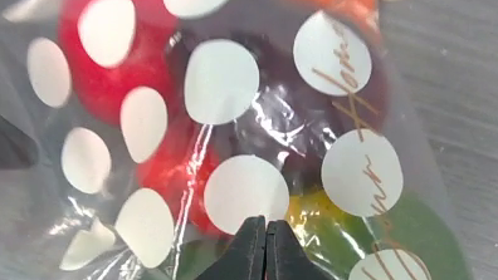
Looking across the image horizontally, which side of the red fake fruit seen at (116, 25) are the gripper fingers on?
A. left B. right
B.
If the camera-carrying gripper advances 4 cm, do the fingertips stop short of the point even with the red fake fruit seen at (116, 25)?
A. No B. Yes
B.
